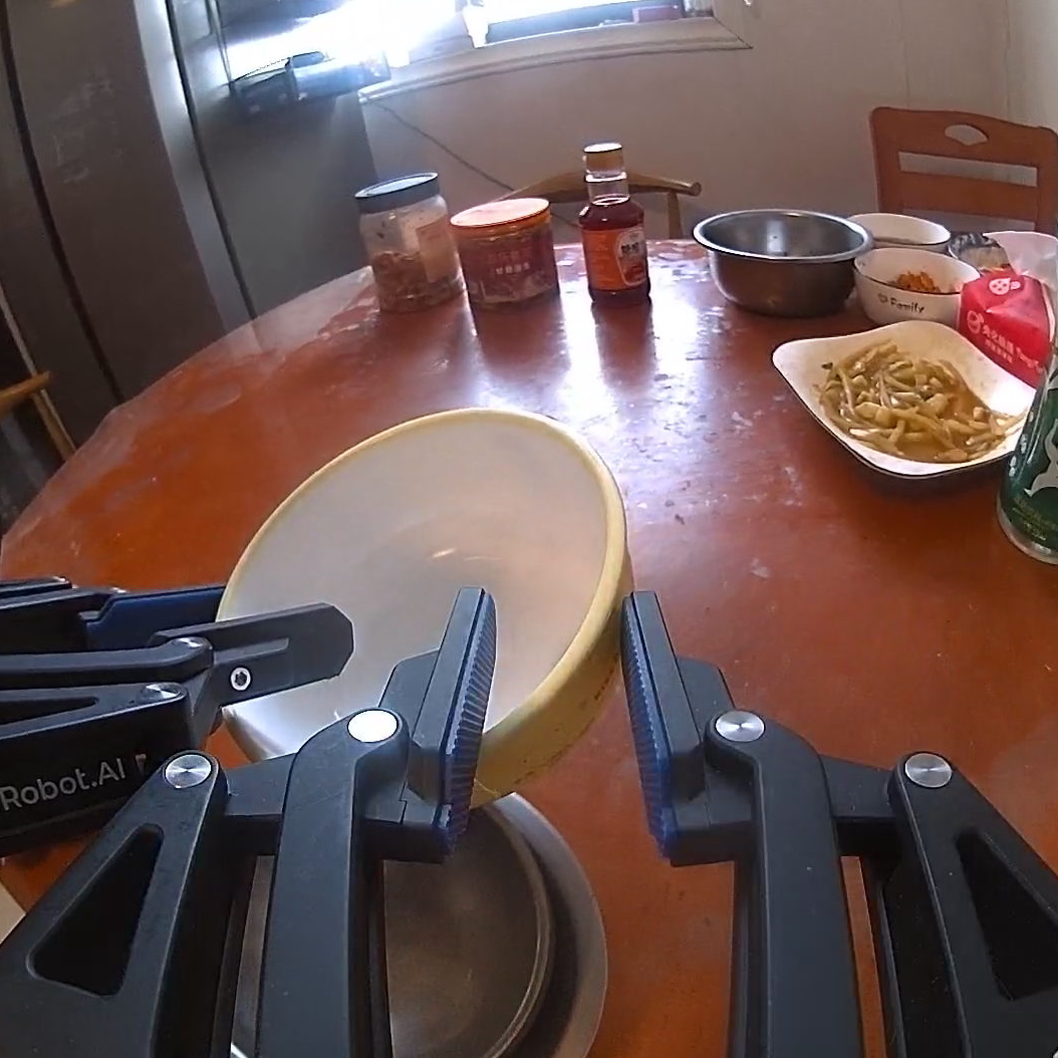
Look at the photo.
In reality, the sauce bottle at (610, 224) is 2.3in wide.
Of the yellow bowl at (504, 501) and the sauce bottle at (610, 224), the one farther from the camera is the sauce bottle.
The direct distance between the steel bowl at (772, 260) and the yellow bowl at (504, 501) works out to 15.4in.
The estimated depth of the steel bowl at (772, 260) from the camera is 18.6in.
